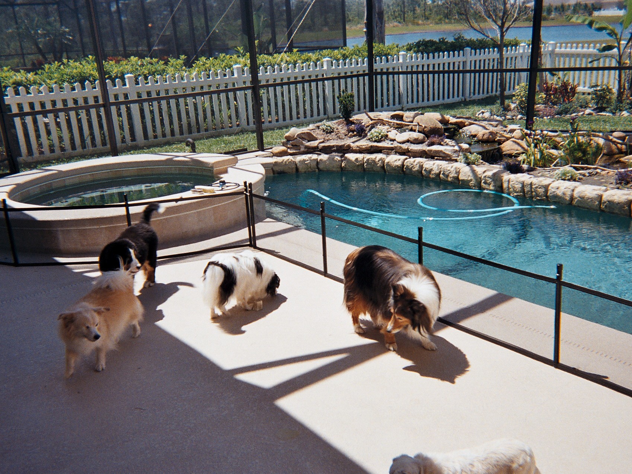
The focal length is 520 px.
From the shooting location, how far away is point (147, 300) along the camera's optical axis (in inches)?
199

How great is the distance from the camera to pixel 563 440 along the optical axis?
2896mm

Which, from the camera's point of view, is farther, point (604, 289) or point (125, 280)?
point (604, 289)

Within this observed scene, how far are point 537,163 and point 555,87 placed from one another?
25.7ft

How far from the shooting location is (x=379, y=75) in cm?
1428

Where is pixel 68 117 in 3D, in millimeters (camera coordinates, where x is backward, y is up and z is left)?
(-12352, 2808, 5805)

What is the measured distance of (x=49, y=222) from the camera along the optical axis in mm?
6185

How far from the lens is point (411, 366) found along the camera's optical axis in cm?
377

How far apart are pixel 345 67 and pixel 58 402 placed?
13.8 metres

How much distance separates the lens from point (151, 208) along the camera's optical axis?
17.5 feet

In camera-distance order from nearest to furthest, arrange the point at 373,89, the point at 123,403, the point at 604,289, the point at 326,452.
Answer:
1. the point at 326,452
2. the point at 123,403
3. the point at 604,289
4. the point at 373,89

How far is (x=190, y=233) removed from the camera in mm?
6687

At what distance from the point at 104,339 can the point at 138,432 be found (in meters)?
0.91

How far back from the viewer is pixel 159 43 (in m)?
21.7

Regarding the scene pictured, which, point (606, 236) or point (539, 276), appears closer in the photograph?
point (539, 276)

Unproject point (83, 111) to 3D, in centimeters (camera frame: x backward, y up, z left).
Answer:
(-1226, 292, 541)

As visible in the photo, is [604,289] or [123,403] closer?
[123,403]

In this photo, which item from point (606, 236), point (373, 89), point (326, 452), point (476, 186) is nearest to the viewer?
point (326, 452)

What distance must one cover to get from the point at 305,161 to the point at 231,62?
7.79 meters

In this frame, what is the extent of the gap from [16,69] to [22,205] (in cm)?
1611

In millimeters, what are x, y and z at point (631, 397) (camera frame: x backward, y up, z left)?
(-3262, -1022, -2003)

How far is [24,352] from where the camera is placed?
4.18 m

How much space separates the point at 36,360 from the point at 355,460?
2679 mm
